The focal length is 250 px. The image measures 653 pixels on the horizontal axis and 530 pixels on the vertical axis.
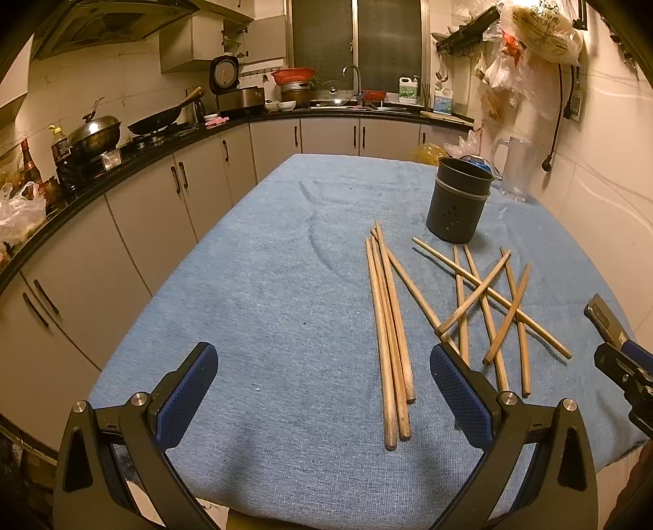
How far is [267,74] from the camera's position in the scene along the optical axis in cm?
154.7

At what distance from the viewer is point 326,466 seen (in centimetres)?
12.2

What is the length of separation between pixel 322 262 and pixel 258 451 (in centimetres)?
19.9

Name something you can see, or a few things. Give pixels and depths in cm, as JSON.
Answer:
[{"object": "table", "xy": [265, 285], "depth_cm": 24.7}]

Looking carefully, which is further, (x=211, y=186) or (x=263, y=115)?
(x=263, y=115)

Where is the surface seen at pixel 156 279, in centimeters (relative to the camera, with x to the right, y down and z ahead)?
(-70.4, 3.2, 88.1)

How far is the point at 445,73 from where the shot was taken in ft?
4.09

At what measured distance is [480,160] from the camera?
83.7cm

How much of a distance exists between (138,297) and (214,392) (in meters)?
0.90

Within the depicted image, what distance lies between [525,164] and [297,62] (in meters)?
1.99

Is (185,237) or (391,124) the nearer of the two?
(185,237)

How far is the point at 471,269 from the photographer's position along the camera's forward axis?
0.26 m

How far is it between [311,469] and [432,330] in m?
0.15

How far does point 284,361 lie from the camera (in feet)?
0.60

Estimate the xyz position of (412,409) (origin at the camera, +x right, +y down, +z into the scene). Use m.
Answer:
(0.061, 0.096, 0.150)

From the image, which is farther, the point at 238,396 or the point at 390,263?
the point at 390,263

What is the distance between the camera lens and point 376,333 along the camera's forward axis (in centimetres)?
20.4

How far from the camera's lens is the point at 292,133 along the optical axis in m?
1.41
